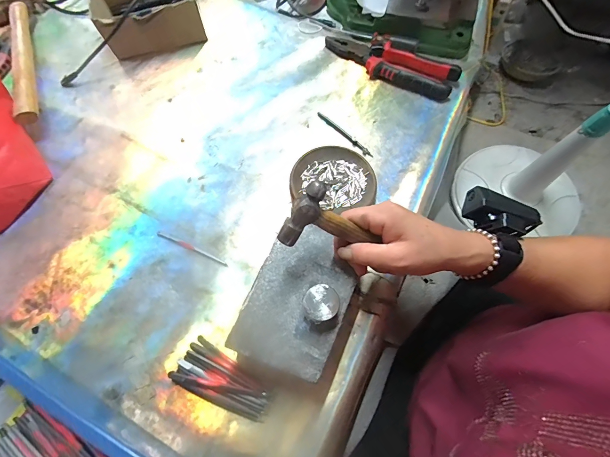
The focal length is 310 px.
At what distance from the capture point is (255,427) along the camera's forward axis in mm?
330

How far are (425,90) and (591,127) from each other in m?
0.481

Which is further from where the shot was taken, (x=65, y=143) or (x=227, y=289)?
(x=65, y=143)

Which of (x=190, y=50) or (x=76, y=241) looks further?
(x=190, y=50)

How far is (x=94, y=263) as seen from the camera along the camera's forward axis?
1.294 feet

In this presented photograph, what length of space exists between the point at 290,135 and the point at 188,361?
1.081 ft

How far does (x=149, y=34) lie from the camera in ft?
1.633

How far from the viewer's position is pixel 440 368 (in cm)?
35.1

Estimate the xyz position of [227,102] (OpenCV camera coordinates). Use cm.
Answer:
(-12.3, -20.0, 49.1)

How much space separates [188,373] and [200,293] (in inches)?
3.50

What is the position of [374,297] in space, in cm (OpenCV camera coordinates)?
(8.5, 8.4, 37.7)

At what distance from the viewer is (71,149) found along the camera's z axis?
46.0cm

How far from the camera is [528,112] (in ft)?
3.896

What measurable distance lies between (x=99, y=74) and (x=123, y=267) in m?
0.350

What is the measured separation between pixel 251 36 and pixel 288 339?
510 mm

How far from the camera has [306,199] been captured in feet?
0.886

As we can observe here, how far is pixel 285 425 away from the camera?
12.94 inches

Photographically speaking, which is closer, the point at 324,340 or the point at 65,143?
the point at 324,340

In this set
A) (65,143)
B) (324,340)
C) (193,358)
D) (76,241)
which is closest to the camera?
(324,340)

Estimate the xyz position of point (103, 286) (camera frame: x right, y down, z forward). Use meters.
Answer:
(-0.248, 0.071, 0.383)

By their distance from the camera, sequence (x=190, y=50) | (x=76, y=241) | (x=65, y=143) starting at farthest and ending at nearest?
1. (x=190, y=50)
2. (x=65, y=143)
3. (x=76, y=241)

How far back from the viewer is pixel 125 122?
475 millimetres

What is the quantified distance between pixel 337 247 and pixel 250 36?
1.456 feet
